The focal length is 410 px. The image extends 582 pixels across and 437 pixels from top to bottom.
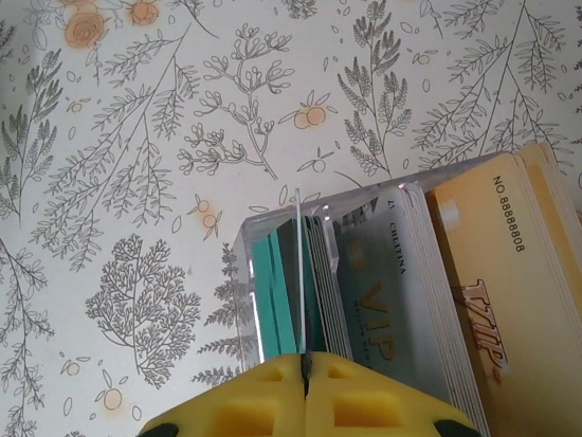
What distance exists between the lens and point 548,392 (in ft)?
0.38

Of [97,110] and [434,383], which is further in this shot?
[97,110]

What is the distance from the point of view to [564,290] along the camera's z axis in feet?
0.37

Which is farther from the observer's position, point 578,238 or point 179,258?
point 179,258

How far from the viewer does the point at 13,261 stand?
223 mm

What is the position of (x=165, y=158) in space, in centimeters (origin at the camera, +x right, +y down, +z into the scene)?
(-6.9, -3.3, 22.8)

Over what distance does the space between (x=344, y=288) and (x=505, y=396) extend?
64 mm

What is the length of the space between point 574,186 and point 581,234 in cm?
9.8

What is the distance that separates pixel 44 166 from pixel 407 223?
0.21 meters

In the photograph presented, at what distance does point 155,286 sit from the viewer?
20.8cm

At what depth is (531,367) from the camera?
119 millimetres

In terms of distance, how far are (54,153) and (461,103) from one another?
0.750ft

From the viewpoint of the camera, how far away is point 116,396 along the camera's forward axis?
195 millimetres

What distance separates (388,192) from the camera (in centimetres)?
14.6

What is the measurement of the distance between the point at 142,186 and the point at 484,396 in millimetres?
187

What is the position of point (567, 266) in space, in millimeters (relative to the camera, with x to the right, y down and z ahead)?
(78, 13, 114)

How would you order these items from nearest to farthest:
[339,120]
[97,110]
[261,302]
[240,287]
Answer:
[261,302] → [240,287] → [339,120] → [97,110]

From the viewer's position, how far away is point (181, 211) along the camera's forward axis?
0.22 metres

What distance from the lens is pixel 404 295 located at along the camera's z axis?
0.450ft

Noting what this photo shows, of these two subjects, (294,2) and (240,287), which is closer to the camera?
(240,287)

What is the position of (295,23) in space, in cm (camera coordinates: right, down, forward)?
(0.3, -11.5, 24.3)

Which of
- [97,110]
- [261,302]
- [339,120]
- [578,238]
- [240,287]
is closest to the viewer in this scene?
[578,238]

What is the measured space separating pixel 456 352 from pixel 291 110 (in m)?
0.15
